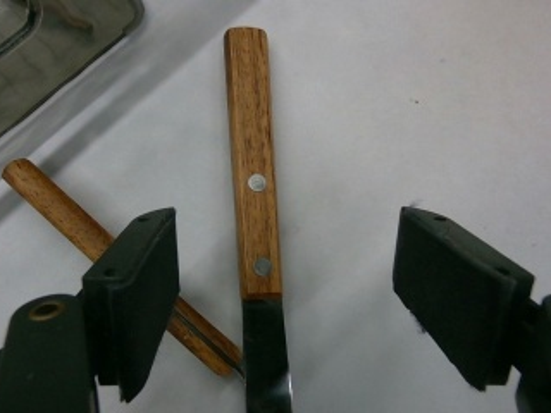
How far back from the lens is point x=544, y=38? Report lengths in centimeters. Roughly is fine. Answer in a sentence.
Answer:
Measured from the camera, point x=544, y=38 is 15 centimeters away.
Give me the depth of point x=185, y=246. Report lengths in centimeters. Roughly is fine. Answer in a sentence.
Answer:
Point x=185, y=246 sits 13 centimeters from the camera.
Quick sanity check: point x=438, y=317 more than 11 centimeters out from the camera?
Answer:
no
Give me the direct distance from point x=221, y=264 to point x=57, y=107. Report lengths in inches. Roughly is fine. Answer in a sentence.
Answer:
The actual distance between point x=221, y=264 and point x=57, y=107 is close to 3 inches.
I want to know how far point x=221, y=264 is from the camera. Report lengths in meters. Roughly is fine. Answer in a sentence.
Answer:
The z-distance from the camera to point x=221, y=264 is 0.13 meters.
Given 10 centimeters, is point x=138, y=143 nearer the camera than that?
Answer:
no
